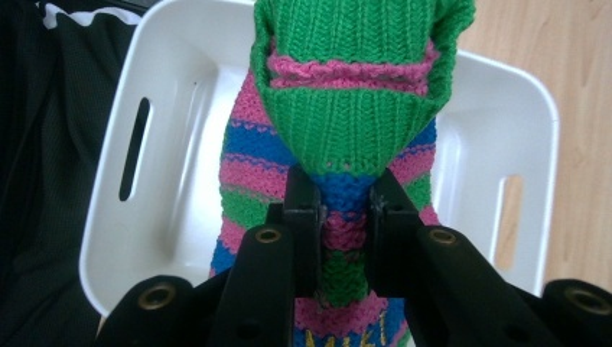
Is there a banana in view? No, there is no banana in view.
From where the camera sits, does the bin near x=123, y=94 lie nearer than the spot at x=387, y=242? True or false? False
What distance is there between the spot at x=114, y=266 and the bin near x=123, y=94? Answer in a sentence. I'd say 10.7 cm.
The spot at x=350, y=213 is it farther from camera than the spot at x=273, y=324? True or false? True
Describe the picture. A black gripper reaches over a striped knitted item in green, pink and blue, lying in a white plastic bin on a wood-look surface, with dark fabric to the left.
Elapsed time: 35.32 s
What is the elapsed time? 35.32 s
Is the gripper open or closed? Partly open
